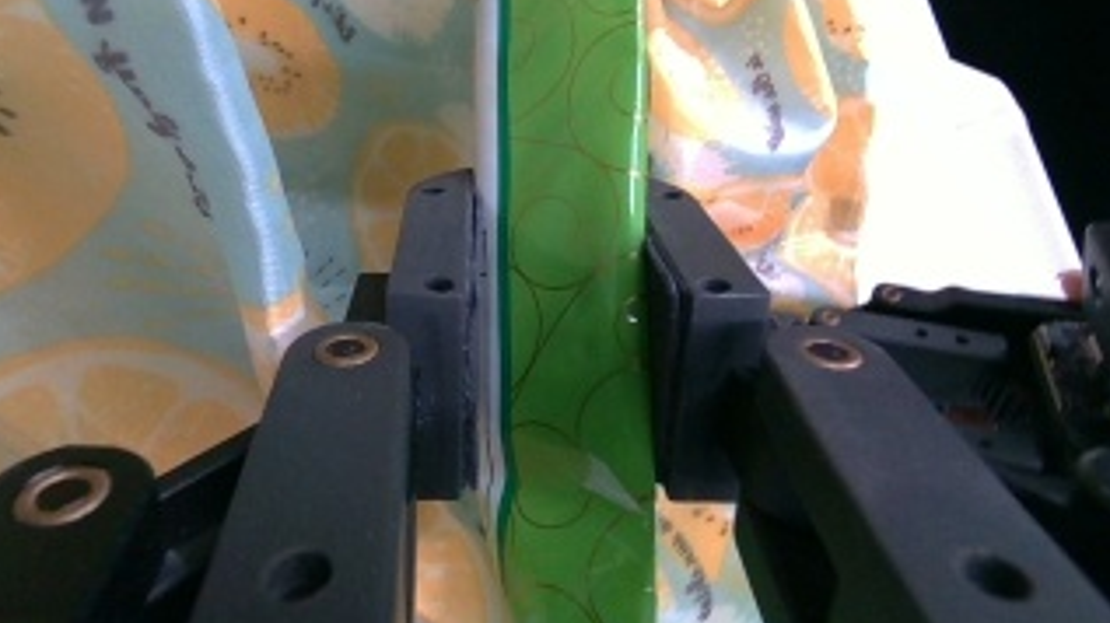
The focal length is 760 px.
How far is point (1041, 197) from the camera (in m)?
0.466
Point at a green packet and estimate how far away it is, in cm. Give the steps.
Position in the image: (562, 75)
Edge pixels: (492, 237), (643, 235)
Apparent size = sqrt((643 - 492)^2 + (237 - 235)^2) = 151 px
Physical size ≈ 1.9 cm
Distance from the camera = focal length * physical size / apparent size = 760 * 1.9 / 151 = 9.6 cm
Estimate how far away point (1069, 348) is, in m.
0.193
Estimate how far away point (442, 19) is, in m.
0.224
